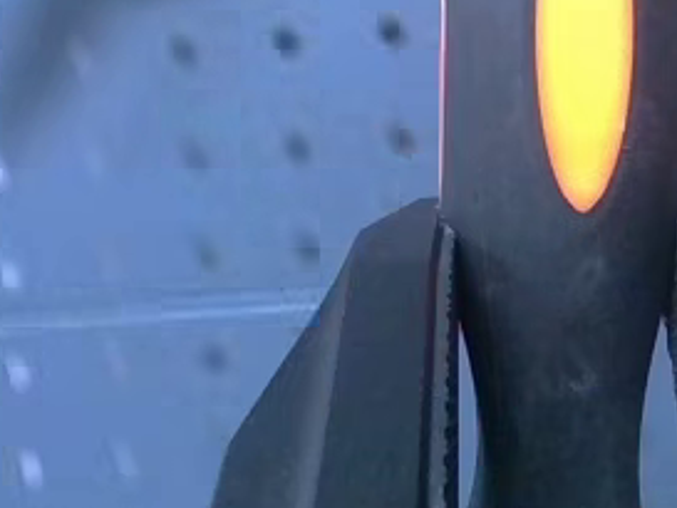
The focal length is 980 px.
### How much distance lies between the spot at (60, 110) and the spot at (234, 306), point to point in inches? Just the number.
2.3

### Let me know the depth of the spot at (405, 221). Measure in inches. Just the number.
3.5

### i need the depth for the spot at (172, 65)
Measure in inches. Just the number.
8.5

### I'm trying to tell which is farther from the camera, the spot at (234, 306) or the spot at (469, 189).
spot at (234, 306)

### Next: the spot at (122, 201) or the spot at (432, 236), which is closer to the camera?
spot at (432, 236)

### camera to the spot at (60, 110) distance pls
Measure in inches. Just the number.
8.8

